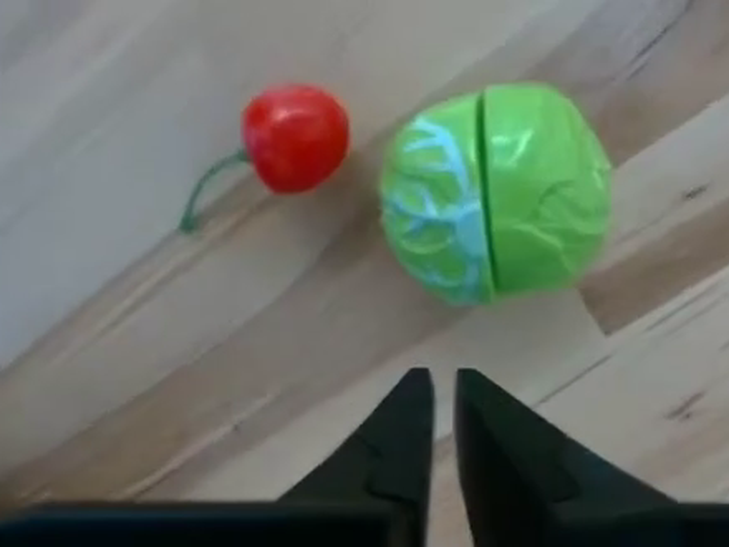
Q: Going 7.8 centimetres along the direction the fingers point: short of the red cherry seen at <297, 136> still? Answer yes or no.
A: no
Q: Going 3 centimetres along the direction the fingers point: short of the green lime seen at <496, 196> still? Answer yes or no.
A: no
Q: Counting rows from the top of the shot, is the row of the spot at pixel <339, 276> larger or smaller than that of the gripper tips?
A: smaller
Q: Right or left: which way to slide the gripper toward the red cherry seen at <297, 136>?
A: left
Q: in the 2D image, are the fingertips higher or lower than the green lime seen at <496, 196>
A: lower
